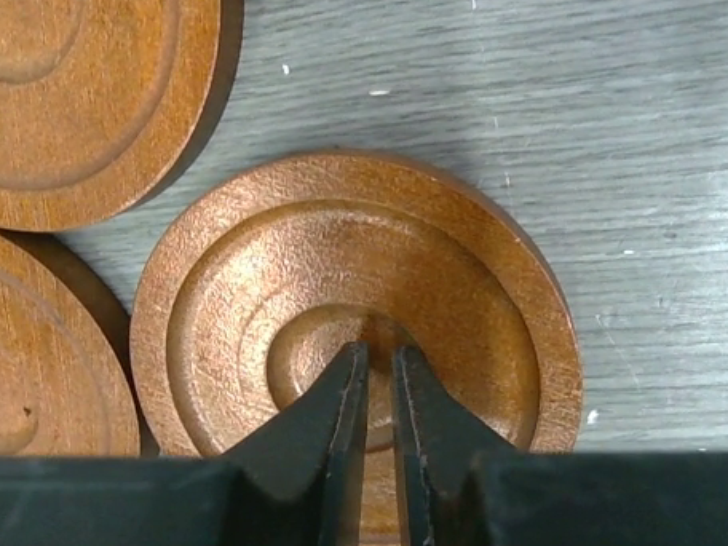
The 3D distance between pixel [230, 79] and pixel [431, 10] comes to 4.7 cm.
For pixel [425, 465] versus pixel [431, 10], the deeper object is pixel [431, 10].
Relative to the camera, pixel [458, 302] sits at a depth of 13.6 cm.
